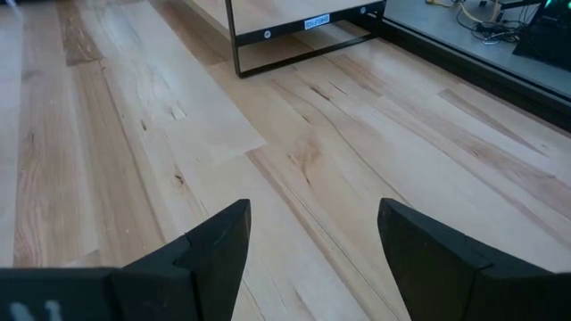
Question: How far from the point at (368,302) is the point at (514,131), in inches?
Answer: 8.2 inches.

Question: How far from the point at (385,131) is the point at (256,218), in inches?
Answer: 5.3 inches.

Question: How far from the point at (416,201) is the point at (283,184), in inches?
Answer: 3.6 inches.

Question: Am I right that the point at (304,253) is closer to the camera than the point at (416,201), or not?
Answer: Yes.

